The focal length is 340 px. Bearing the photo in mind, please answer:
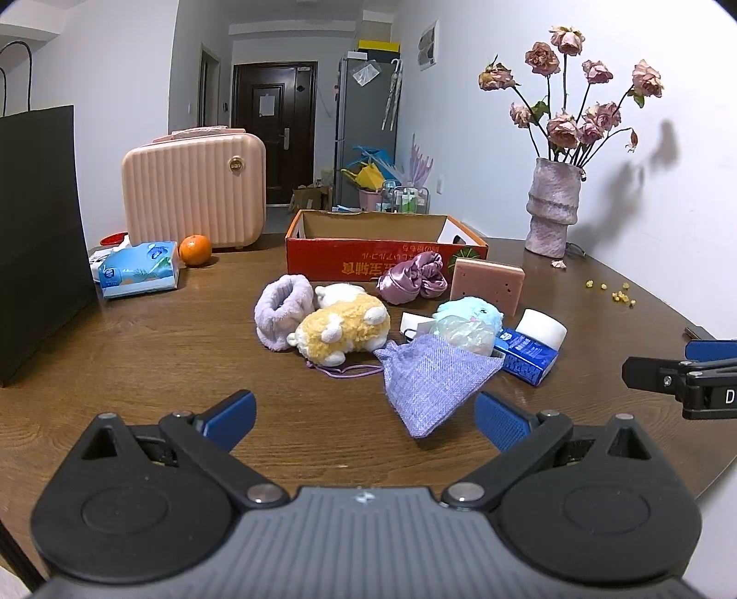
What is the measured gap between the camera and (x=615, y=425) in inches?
3.00

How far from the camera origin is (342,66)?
258.1 cm

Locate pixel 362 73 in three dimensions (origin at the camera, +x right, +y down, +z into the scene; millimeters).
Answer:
(-44, -2150, 2630)

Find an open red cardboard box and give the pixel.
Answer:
(383, 263)

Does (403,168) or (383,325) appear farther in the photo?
(403,168)

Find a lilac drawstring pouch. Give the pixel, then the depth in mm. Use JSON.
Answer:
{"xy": [435, 380], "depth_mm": 275}

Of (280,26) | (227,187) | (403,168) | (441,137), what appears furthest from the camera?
(280,26)

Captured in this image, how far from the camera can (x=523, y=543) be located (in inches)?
1.66

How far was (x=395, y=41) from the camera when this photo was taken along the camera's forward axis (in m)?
2.74

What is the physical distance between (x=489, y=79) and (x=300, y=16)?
14.503 ft

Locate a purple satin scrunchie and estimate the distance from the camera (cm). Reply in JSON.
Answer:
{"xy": [412, 277], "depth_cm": 48.1}

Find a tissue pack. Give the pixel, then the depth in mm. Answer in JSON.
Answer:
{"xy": [138, 270], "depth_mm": 452}

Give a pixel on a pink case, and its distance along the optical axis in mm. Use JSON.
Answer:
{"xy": [194, 184], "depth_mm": 581}

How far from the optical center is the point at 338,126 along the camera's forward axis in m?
2.86

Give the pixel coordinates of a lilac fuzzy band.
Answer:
(281, 311)

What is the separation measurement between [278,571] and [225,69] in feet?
16.51

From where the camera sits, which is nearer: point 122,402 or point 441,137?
point 122,402

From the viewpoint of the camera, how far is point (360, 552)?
0.04m

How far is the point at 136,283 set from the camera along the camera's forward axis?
0.46 m

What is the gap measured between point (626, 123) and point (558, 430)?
3.180ft

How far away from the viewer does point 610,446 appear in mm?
67

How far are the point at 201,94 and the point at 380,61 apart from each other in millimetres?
1968

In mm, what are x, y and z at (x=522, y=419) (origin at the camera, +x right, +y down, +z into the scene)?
(52, 37, 103)
